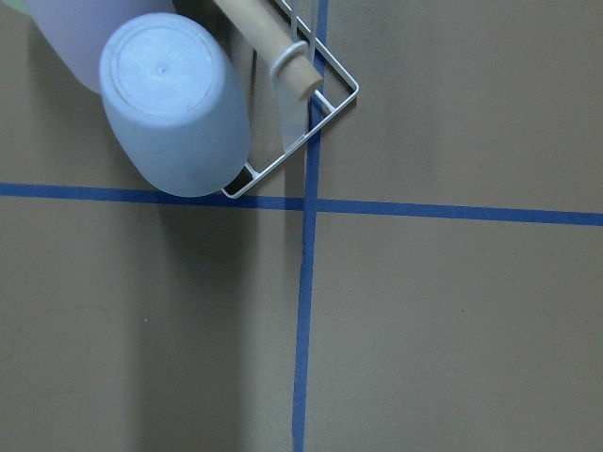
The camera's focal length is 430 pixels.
The point at column 540, row 319 appears at a camera distance of 0.347 meters.
The camera's distance to the point at column 259, row 427 comes out to 0.345 meters.
Judging by eye, the point at column 226, row 160 is 0.244 meters from the camera.
Depth comparison of the point at column 79, row 291 and the point at column 158, row 139: the farther is the point at column 79, row 291.
The estimated depth of the point at column 289, row 433 from the camera is 0.346 meters.
Relative to the camera, the point at column 201, row 429 sits at a depth of 0.345 meters.
A string stretched from the point at column 201, row 429 to the point at column 540, row 319 would measure 0.284 meters.
